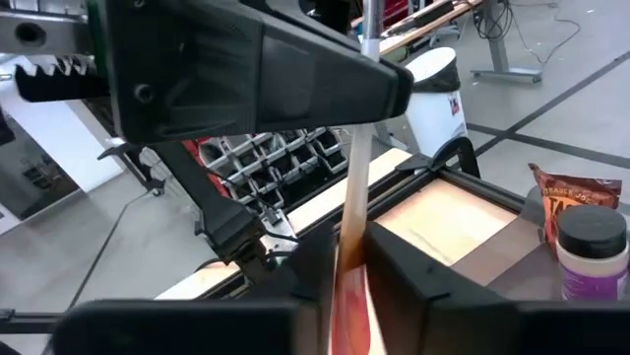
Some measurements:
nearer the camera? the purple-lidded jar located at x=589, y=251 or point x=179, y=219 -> the purple-lidded jar located at x=589, y=251
